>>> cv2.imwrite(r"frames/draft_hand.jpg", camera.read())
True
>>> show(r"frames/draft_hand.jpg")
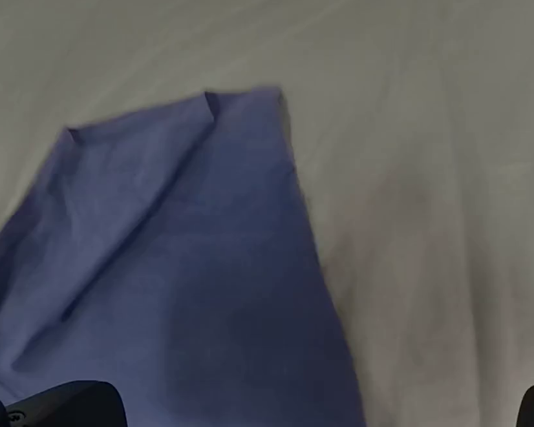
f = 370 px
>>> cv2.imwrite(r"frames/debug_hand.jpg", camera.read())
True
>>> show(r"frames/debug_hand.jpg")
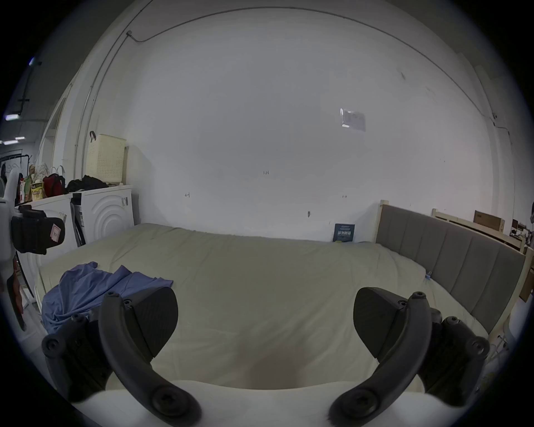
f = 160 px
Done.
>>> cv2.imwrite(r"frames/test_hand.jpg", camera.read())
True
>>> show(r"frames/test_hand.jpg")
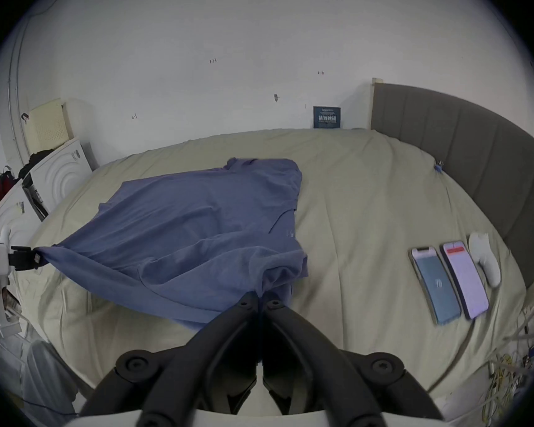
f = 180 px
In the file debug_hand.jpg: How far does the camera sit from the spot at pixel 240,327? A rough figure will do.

355 millimetres

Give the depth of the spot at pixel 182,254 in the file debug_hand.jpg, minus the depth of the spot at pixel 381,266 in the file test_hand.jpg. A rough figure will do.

499 millimetres

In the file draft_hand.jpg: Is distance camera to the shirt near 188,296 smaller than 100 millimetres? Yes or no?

no

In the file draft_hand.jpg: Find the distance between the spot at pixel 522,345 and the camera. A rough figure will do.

112 millimetres

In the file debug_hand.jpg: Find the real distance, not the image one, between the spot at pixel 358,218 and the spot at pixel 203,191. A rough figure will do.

1259 millimetres

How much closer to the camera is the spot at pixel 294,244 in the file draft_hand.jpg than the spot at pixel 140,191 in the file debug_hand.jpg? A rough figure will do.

1079 millimetres

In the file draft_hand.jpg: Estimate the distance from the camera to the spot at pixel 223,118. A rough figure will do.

196 millimetres

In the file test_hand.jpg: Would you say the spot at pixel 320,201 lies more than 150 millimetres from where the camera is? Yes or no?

yes

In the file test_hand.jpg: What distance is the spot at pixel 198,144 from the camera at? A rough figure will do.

823 millimetres

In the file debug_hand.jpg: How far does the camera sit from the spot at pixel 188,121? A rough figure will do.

1093 millimetres

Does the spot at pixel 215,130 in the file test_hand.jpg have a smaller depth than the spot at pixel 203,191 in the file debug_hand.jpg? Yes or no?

yes

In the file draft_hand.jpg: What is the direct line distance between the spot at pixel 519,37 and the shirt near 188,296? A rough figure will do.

257 millimetres

